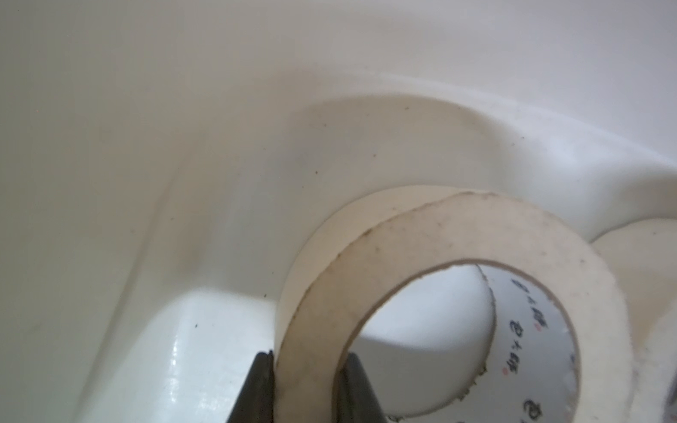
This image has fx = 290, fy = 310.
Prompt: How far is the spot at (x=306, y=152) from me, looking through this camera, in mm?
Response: around 108 mm

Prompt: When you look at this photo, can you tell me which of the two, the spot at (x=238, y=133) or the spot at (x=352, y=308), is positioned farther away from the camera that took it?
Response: the spot at (x=238, y=133)

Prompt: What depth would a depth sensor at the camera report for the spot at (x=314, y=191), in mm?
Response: around 111 mm

